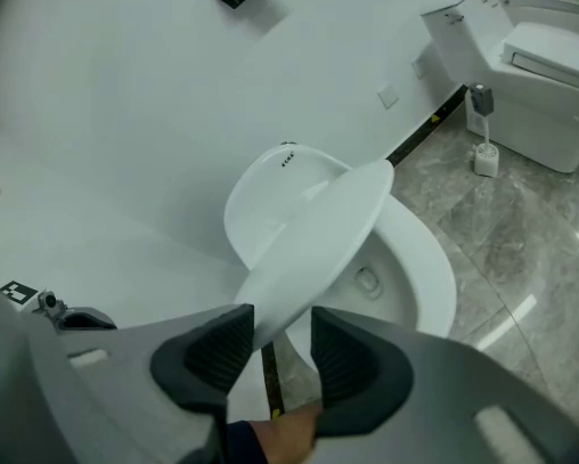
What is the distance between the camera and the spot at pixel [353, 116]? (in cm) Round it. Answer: That's 64 cm.
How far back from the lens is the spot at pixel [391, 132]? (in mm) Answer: Around 707 mm.
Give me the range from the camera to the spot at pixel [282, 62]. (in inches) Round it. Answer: Somewhere near 18 in.
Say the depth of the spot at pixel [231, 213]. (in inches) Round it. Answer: Estimated at 20 in.
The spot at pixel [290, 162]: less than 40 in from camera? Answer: Yep.
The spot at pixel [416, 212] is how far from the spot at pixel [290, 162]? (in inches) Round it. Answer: Best guess: 24 in.
